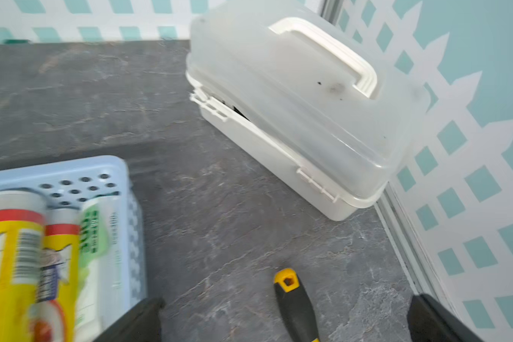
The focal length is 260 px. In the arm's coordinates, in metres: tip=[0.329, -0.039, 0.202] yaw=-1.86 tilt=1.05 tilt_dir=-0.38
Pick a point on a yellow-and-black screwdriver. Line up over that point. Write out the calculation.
Yellow-and-black screwdriver: pixel (298, 310)
Going straight down, the gripper lands at: (252, 337)
Offset right in the picture ≈ 0.042 m
Offset up in the picture ≈ 0.021 m
Picture right, in the arm's axes = (cos(yaw), sin(yaw)) = (cos(-1.86), sin(-1.86)) = (-0.285, -0.958)
Picture up, in the arm's axes = (-sin(yaw), cos(yaw)) = (0.958, -0.285)
Move = offset right × picture right + offset up × picture up = 0.042 × (-0.285, -0.958) + 0.021 × (0.958, -0.285) = (0.008, -0.046) m
Target = tip + move = (0.329, -0.039) + (0.008, -0.046) = (0.337, -0.085) m
Length of the move = √(0.008² + (-0.046)²) = 0.047 m
Already lined up (within 0.02 m)? 0.047 ≥ 0.02, so no
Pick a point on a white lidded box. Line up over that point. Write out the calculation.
White lidded box: pixel (298, 101)
Going straight down, the gripper lands at: (252, 337)
Offset right in the picture ≈ 0.023 m
Offset up in the picture ≈ 0.178 m
Picture right, in the arm's axes = (cos(yaw), sin(yaw)) = (cos(-1.86), sin(-1.86)) = (-0.285, -0.958)
Picture up, in the arm's axes = (-sin(yaw), cos(yaw)) = (0.958, -0.285)
Move = offset right × picture right + offset up × picture up = 0.023 × (-0.285, -0.958) + 0.178 × (0.958, -0.285) = (0.164, -0.073) m
Target = tip + move = (0.329, -0.039) + (0.164, -0.073) = (0.493, -0.112) m
Length of the move = √(0.164² + (-0.073)²) = 0.180 m
Already lined up (within 0.02 m)? 0.180 ≥ 0.02, so no
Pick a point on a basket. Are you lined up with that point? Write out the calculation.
Basket: pixel (43, 172)
Going straight down, the gripper lands at: (252, 337)
Offset right in the picture ≈ -0.192 m
Offset up in the picture ≈ 0.107 m
Picture right, in the arm's axes = (cos(yaw), sin(yaw)) = (cos(-1.86), sin(-1.86)) = (-0.285, -0.958)
Picture up, in the arm's axes = (-sin(yaw), cos(yaw)) = (0.958, -0.285)
Move = offset right × picture right + offset up × picture up = -0.192 × (-0.285, -0.958) + 0.107 × (0.958, -0.285) = (0.157, 0.153) m
Target = tip + move = (0.329, -0.039) + (0.157, 0.153) = (0.486, 0.114) m
Length of the move = √(0.157² + 0.153²) = 0.219 m
Lined up (within 0.02 m)? 0.219 ≥ 0.02, so no
